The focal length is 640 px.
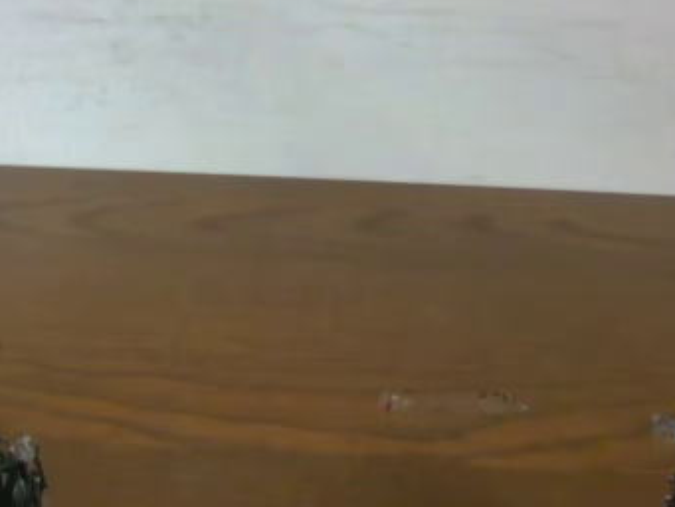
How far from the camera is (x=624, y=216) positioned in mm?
576

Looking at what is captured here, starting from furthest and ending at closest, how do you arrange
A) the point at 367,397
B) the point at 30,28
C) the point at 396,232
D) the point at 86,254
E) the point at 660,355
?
the point at 30,28 → the point at 396,232 → the point at 86,254 → the point at 660,355 → the point at 367,397

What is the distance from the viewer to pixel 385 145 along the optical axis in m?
0.60

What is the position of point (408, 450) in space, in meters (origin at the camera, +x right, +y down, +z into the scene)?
(0.037, 0.101, 0.326)

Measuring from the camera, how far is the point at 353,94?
583 mm

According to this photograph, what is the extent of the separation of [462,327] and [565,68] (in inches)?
10.95

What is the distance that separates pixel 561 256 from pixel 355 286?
17.2 centimetres

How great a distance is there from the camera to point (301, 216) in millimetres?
557

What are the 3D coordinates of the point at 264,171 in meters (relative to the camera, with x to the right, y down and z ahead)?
(-0.070, -0.079, 0.623)

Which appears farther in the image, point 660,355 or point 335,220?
point 335,220

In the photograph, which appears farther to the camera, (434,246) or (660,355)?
(434,246)

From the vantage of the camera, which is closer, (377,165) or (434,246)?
(434,246)

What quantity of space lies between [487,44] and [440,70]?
0.147 feet

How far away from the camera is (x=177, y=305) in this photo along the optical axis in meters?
0.43

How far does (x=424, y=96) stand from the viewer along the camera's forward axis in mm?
580

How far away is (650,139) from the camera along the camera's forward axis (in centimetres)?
58.8

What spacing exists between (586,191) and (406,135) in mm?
182

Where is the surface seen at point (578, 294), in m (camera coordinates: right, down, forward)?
(0.174, 0.029, 0.461)

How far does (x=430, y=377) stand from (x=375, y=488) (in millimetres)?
90

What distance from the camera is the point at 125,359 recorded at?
383 mm

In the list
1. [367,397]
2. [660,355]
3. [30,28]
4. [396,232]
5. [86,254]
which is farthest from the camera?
[30,28]

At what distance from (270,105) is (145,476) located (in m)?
0.38

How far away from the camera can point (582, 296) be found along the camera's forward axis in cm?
45.8
